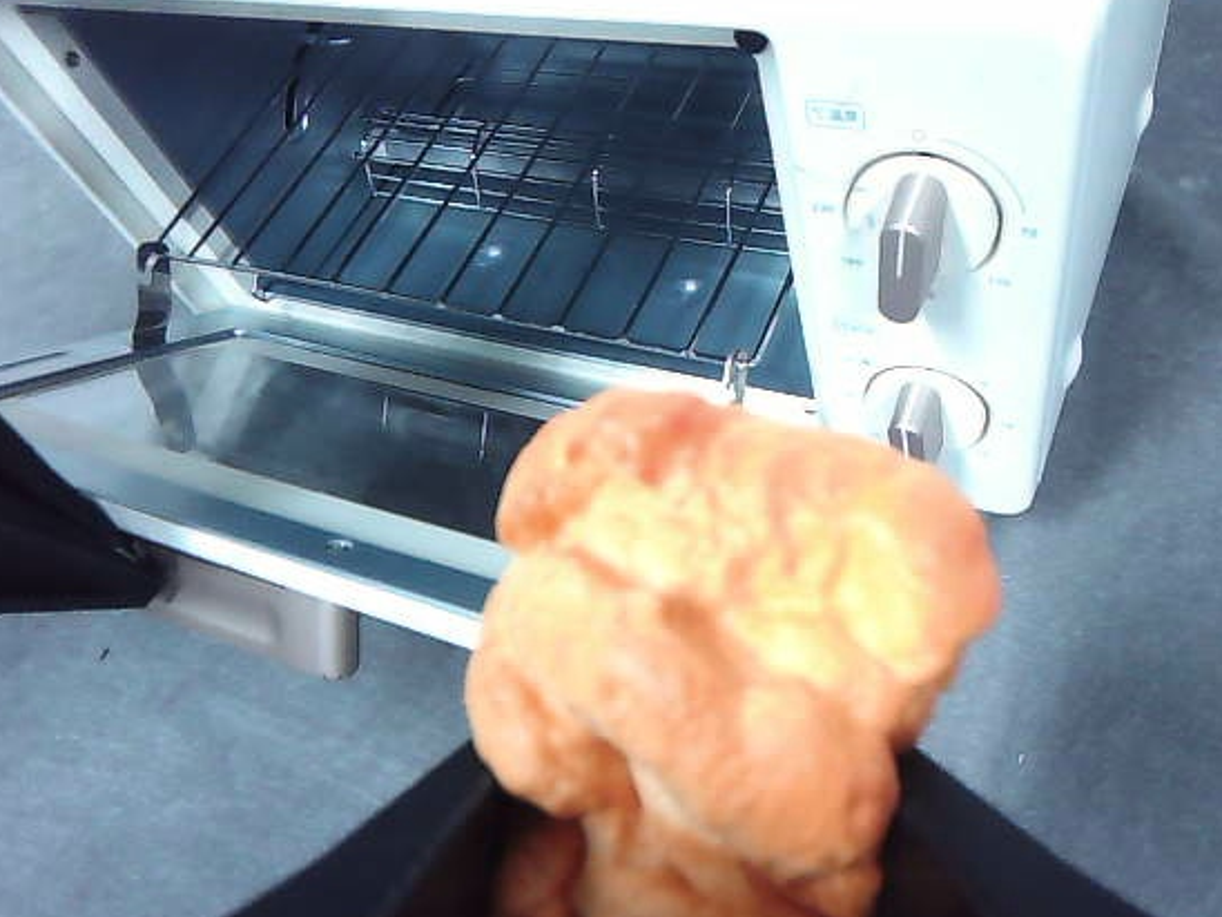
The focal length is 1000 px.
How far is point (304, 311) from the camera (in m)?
0.45
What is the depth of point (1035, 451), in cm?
29.7
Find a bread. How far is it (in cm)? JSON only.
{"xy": [730, 641], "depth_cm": 9.5}
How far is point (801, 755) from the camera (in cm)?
9.0
